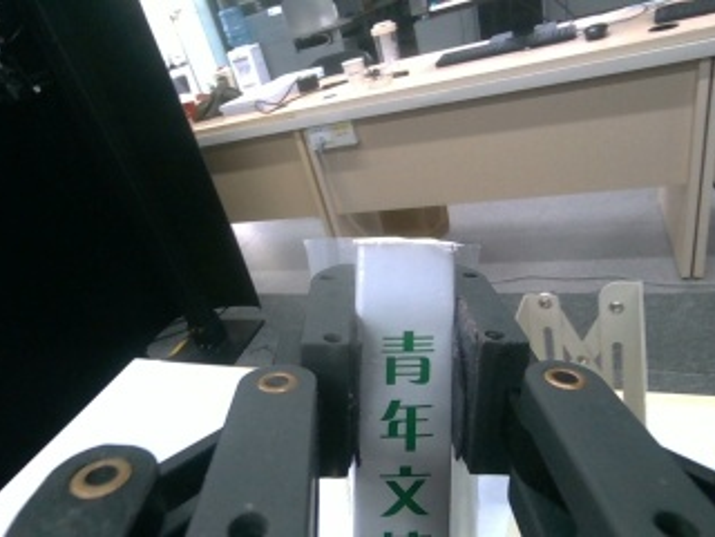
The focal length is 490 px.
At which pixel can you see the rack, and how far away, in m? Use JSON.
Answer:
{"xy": [624, 334], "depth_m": 0.343}

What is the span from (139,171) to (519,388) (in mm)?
1651

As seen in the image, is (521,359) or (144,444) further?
(144,444)

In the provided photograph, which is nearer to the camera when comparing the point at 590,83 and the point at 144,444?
the point at 144,444

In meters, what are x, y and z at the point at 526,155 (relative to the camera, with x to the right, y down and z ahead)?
(0.512, -0.343, 1.483)

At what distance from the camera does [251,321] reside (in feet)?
6.39

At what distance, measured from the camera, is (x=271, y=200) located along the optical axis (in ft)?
6.24

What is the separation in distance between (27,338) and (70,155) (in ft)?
1.82

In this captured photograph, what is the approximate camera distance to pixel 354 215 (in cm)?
187.5

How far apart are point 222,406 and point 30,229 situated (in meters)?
1.12

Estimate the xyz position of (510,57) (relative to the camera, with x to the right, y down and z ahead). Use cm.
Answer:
(47.0, -64.9, 149.6)

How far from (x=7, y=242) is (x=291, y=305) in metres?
1.00

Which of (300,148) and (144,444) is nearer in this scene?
(144,444)

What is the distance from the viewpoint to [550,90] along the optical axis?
4.451 ft

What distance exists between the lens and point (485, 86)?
139.8 cm

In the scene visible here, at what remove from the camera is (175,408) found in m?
0.60

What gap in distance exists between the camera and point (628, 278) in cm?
161.6

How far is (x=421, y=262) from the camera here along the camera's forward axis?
88 mm
